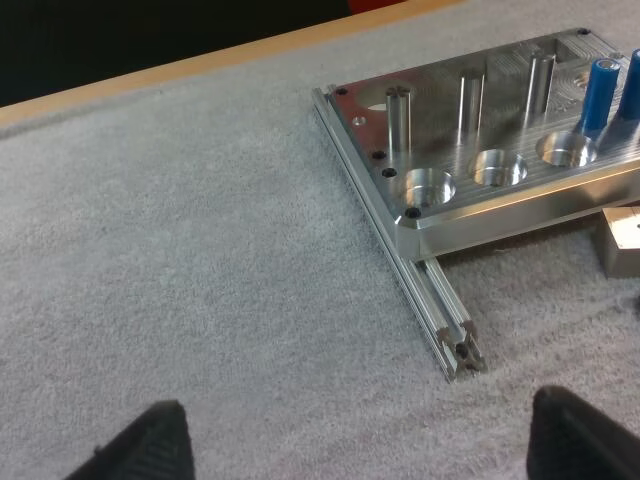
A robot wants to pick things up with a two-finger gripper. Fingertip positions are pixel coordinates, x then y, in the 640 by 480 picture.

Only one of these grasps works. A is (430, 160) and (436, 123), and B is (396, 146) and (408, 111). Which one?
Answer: B

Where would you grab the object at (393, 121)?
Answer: [[372, 130], [425, 127]]

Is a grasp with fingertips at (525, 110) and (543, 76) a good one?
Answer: Yes

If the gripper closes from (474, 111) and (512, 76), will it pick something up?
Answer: No

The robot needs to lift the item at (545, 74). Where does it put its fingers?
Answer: [[519, 79], [554, 107]]

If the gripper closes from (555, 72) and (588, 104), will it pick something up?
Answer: No

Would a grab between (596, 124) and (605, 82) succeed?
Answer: Yes

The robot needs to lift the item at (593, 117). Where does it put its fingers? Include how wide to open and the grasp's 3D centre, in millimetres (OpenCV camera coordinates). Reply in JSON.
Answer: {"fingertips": [[564, 107], [632, 105]], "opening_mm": 46, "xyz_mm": [188, -103, 435]}

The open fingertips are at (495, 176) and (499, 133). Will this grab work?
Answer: No

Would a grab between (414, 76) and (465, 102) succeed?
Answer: No

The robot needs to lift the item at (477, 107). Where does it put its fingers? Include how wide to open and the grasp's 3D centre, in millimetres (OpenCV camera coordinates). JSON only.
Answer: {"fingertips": [[442, 111], [496, 111]], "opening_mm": 38, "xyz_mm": [101, -103, 451]}

